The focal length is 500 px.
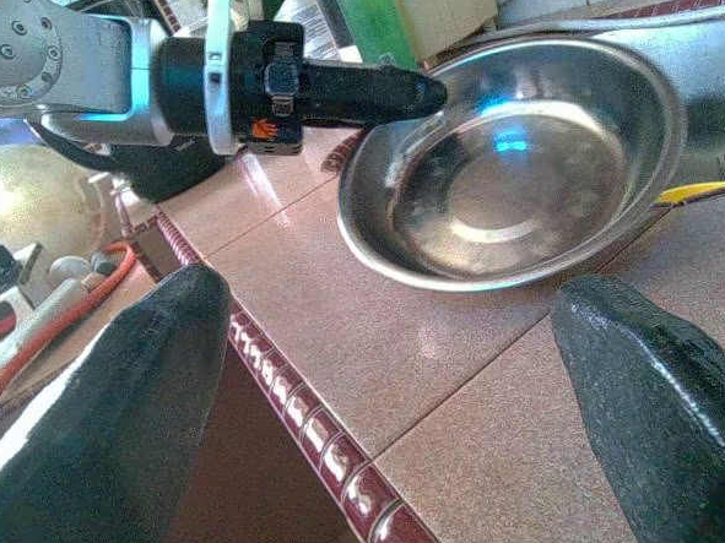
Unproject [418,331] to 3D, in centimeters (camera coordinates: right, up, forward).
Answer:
(2.4, -2.5, 21.1)

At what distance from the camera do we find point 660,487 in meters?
0.068

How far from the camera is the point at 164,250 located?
61.9cm

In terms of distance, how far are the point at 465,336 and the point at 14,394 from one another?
0.627 m

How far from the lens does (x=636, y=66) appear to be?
0.213 meters

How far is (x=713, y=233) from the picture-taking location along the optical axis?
185mm

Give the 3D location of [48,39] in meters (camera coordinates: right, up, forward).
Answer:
(-0.132, 0.097, 0.203)

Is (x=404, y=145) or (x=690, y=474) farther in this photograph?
(x=404, y=145)

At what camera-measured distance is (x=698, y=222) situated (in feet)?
0.632

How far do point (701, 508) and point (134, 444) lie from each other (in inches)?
2.76

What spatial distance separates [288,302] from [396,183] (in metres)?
0.090

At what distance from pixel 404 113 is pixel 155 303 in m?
0.209

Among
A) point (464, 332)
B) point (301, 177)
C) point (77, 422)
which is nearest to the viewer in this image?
point (77, 422)

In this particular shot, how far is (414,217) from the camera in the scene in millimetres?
259

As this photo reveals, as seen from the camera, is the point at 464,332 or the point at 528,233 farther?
the point at 528,233

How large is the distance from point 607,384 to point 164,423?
67 mm

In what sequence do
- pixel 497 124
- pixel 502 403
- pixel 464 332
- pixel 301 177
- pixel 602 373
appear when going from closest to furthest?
pixel 602 373 → pixel 502 403 → pixel 464 332 → pixel 497 124 → pixel 301 177

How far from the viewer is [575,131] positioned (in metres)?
0.244

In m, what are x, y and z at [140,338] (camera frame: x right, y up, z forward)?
(-0.030, -0.009, 0.066)

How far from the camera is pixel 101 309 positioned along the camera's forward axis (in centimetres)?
73.3

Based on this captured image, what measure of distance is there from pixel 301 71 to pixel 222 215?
28.9 centimetres

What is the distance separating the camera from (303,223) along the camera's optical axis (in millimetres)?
376

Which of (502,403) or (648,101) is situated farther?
(648,101)
